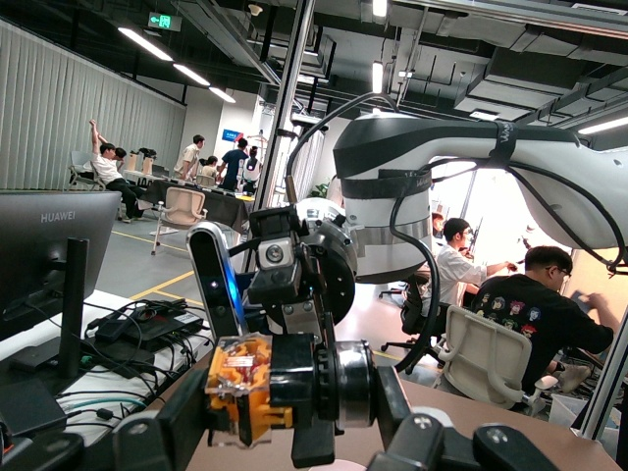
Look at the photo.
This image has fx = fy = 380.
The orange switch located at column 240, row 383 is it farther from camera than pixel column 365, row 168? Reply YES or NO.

NO

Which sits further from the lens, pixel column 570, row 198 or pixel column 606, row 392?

Pixel column 606, row 392

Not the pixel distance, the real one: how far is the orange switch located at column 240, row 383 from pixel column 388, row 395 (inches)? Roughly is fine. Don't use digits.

Two inches

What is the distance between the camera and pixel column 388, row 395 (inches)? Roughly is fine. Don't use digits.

Five inches

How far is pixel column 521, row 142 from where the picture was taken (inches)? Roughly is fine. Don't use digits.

Fourteen inches

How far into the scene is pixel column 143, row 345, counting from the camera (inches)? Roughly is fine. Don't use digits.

Forty-one inches

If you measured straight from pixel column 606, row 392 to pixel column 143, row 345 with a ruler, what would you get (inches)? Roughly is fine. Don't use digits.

Fifty-six inches

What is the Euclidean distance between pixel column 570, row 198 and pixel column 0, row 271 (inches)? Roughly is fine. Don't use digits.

Thirty-seven inches

